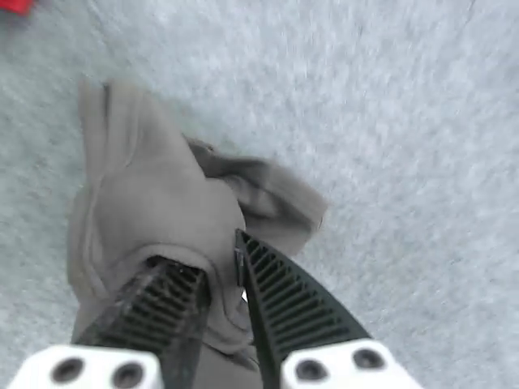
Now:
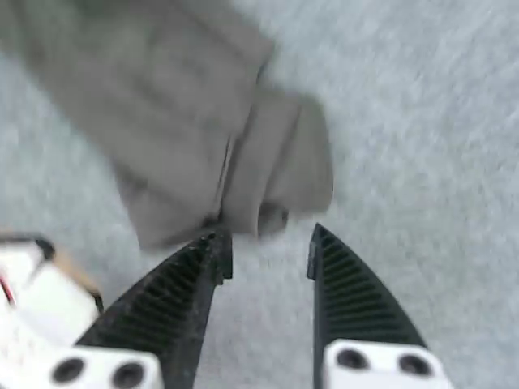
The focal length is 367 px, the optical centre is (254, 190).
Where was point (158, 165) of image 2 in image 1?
hidden
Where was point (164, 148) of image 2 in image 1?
hidden
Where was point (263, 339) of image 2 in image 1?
out of view
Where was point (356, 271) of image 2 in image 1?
on the gripper
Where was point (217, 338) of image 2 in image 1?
out of view
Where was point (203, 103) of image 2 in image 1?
hidden
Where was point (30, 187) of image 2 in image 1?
out of view
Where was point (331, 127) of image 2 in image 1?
hidden
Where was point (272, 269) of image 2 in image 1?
out of view
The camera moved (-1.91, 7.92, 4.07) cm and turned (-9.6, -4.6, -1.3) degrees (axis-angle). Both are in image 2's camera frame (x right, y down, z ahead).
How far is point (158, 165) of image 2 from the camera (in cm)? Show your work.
In image 1: hidden, so can't triangulate
Depth by eye ~ 23.1 cm
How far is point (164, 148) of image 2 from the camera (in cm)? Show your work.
In image 1: hidden, so can't triangulate
Depth by eye ~ 22.8 cm
